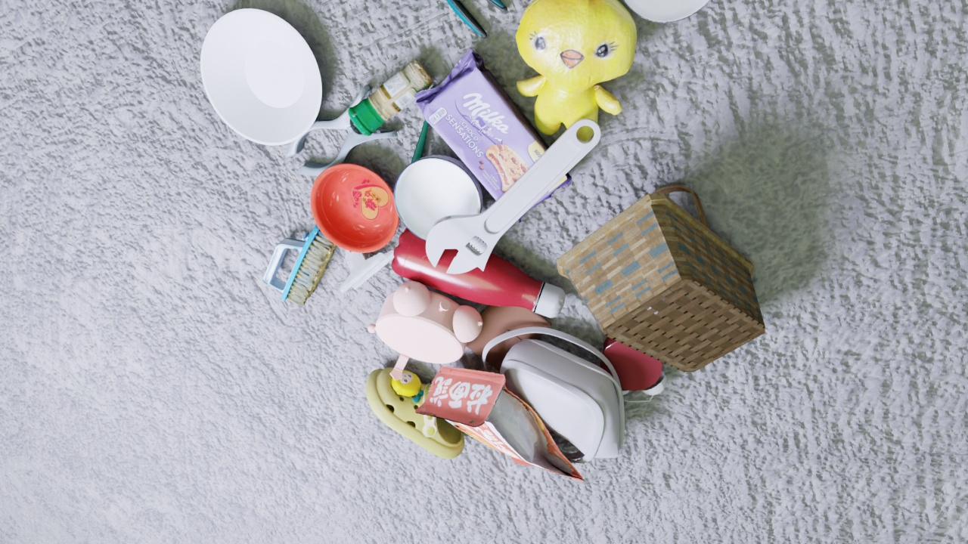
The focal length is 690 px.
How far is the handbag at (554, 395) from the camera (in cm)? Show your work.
Edges: (496, 336), (618, 455)
True span ≈ 24.7 cm
Apparent span = √((618 - 496)² + (455 - 336)²) = 170 px
Depth = focal length × true span / apparent span = 690 × 24.7 / 170 = 100.3 cm
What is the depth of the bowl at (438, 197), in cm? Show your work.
Edges: (399, 217), (476, 179)
True span ≈ 11.3 cm
Apparent span = √((476 - 399)² + (217 - 179)²) = 86 px
Depth = focal length × true span / apparent span = 690 × 11.3 / 86 = 90.7 cm
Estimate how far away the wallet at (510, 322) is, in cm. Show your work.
Edges: (478, 360), (533, 312)
True span ≈ 10.7 cm
Apparent span = √((533 - 478)² + (360 - 312)²) = 73 px
Depth = focal length × true span / apparent span = 690 × 10.7 / 73 = 101.1 cm
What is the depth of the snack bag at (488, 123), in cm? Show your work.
Edges: (444, 79), (524, 174)
True span ≈ 15.4 cm
Apparent span = √((524 - 444)² + (174 - 79)²) = 124 px
Depth = focal length × true span / apparent span = 690 × 15.4 / 124 = 85.7 cm
